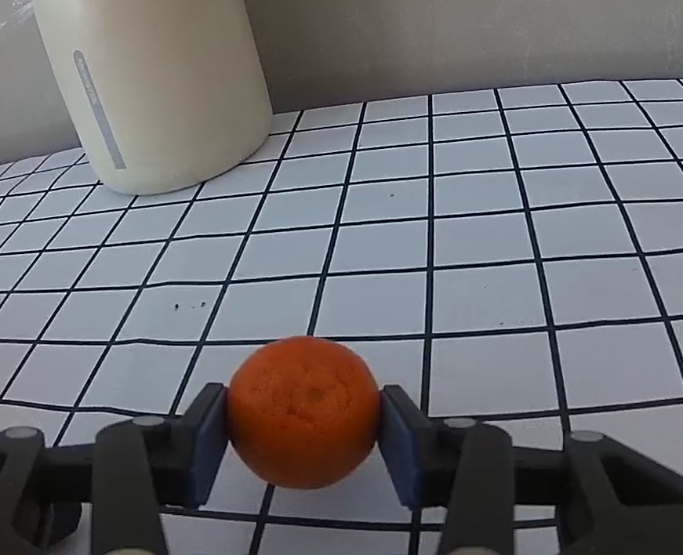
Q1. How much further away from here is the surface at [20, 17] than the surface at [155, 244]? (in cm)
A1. ~11.5 centimetres.

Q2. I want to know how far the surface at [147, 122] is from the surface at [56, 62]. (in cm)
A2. ~7.6 centimetres.

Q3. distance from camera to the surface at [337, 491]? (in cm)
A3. ~17.4 centimetres.

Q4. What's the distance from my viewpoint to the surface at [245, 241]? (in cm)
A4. ~29.8 centimetres.

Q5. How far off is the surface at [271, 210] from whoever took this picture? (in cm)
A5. ~31.6 centimetres.

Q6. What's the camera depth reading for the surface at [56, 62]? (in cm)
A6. ~31.5 centimetres.

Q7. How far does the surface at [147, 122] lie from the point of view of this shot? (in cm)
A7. ~32.2 centimetres.

